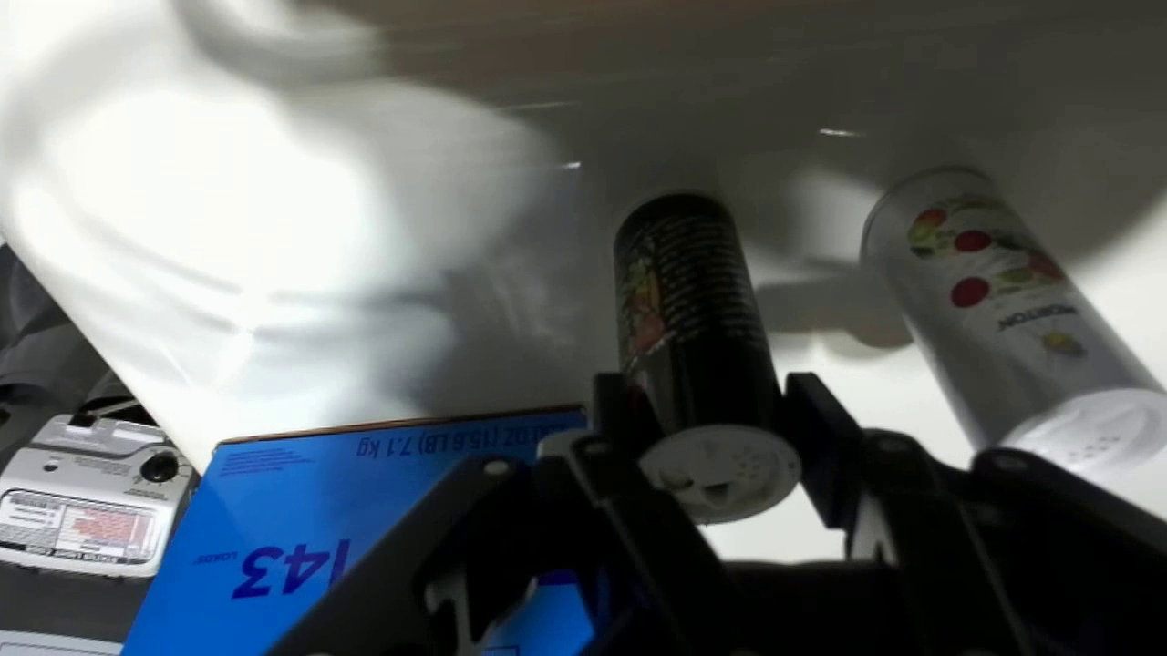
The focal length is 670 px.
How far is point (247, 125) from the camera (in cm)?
19.1
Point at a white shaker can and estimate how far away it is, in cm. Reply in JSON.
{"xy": [1012, 311], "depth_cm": 15.7}
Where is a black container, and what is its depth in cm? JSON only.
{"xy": [684, 301], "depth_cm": 17.3}
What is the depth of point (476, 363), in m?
0.26
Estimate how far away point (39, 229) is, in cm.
21.2
